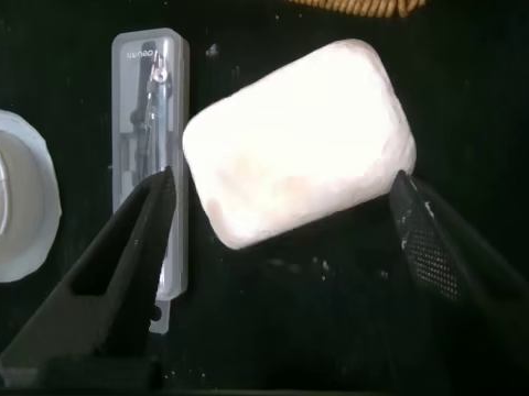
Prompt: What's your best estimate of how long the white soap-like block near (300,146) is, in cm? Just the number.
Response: 8.1

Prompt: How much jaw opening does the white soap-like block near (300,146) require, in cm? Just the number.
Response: 5.8

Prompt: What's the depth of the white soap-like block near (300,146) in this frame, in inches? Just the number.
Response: 5.1

